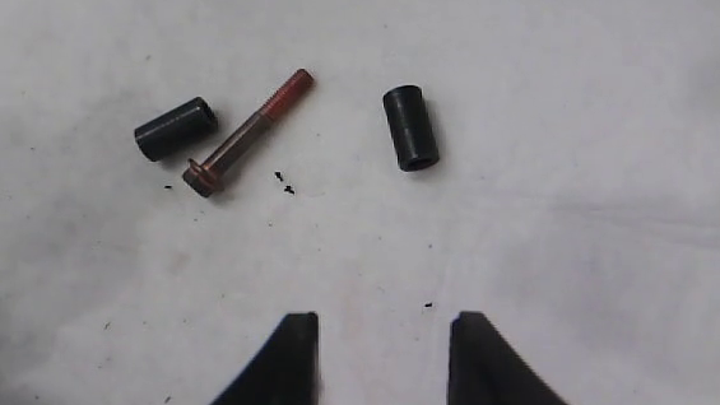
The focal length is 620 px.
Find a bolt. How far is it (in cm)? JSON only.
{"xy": [203, 177], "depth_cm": 27.3}
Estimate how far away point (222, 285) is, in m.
0.274
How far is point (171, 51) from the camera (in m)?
0.309
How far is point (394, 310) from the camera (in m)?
0.259
